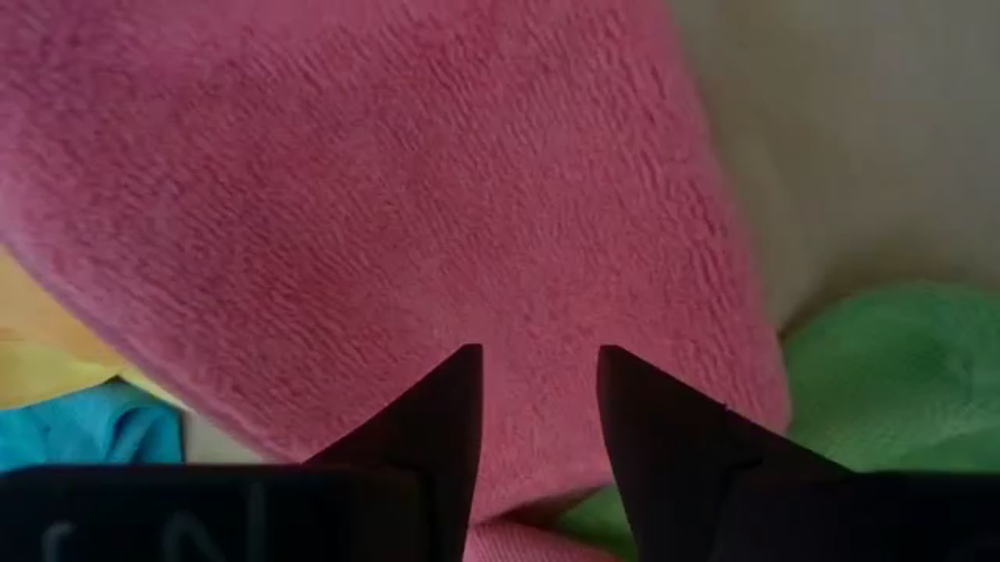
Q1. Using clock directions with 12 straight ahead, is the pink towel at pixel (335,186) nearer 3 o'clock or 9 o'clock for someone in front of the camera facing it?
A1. 3 o'clock

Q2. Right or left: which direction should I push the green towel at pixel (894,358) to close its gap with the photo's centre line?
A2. left

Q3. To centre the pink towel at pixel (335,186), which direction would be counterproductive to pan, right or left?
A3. right

